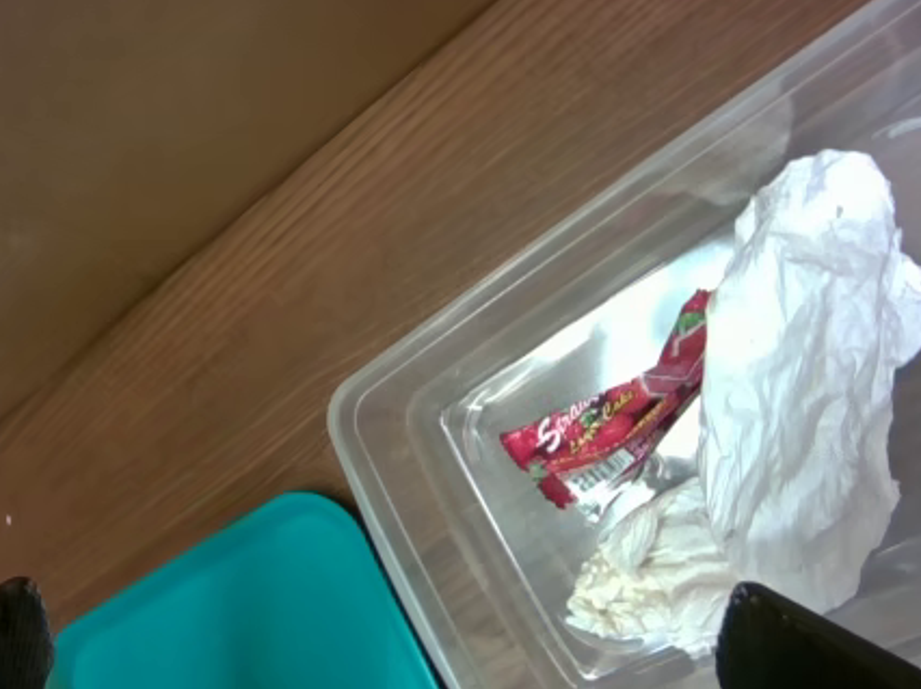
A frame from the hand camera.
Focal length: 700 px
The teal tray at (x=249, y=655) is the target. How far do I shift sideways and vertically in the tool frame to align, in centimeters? 8.6 cm left; 28.7 cm down
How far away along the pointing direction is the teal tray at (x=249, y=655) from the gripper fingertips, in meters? 0.258 m
